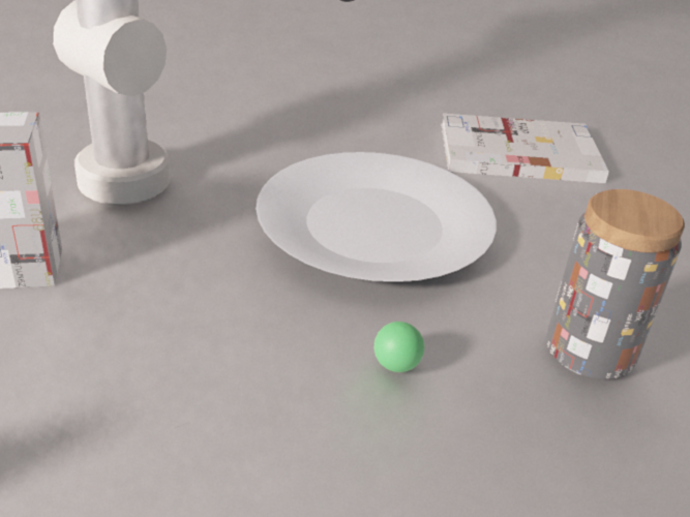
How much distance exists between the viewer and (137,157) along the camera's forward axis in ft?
2.822

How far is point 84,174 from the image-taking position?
0.850 meters

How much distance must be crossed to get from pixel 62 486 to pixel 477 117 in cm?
73.0

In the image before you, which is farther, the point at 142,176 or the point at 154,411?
the point at 142,176

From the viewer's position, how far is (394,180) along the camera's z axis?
931 millimetres

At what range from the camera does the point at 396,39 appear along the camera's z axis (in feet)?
4.399

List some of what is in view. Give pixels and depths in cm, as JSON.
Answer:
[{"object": "plate", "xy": [376, 216], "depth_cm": 87.3}, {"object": "jar", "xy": [613, 282], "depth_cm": 62.7}]

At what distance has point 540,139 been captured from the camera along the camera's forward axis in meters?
1.030

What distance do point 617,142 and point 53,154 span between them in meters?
0.732

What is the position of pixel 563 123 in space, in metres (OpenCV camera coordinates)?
(0.295, -0.183, 1.074)

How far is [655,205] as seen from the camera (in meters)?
0.643

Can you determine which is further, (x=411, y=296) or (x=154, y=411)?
(x=411, y=296)

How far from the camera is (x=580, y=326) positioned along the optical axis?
2.177 ft

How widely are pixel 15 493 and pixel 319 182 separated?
0.486m

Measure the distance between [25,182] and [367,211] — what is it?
0.365 metres

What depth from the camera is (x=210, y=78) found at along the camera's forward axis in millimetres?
1159

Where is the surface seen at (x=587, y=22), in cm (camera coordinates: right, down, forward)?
(45.2, -44.2, 148.3)
